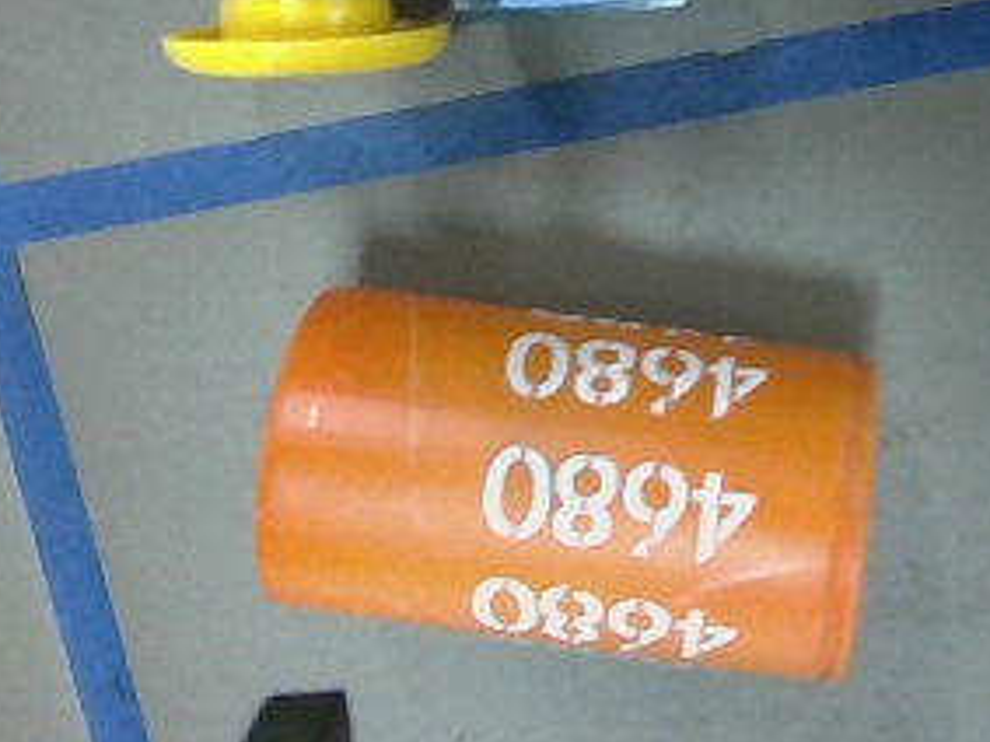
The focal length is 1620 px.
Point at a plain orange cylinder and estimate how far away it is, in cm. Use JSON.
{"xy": [596, 484], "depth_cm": 21.1}
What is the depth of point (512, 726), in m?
0.264
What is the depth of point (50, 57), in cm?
25.2
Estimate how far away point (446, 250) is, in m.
0.253
